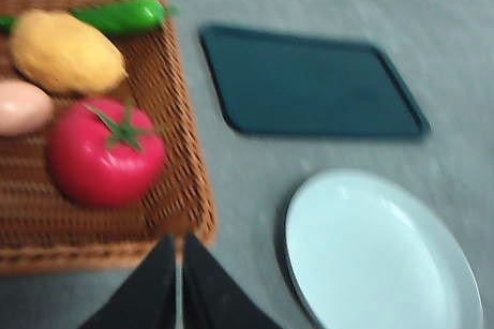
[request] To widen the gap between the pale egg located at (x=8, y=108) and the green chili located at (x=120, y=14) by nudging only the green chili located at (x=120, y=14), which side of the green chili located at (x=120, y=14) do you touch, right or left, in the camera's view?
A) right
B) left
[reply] B
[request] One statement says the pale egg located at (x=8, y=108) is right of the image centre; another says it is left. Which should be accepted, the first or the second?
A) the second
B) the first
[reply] A
